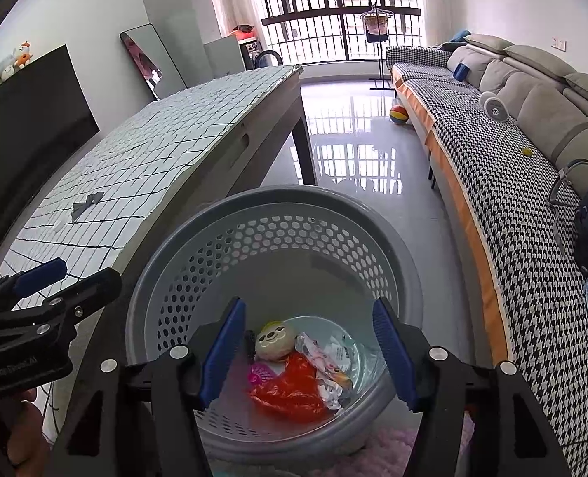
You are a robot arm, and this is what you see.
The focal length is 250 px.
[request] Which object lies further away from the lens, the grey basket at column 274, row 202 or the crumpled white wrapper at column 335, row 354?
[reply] crumpled white wrapper
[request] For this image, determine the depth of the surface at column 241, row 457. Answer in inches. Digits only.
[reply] 4.3
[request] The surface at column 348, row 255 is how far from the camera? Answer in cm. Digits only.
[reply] 28.2
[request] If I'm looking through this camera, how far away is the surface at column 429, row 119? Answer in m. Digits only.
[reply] 1.001
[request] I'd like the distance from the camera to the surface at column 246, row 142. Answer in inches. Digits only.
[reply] 18.2
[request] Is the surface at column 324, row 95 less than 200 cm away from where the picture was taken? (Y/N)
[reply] N
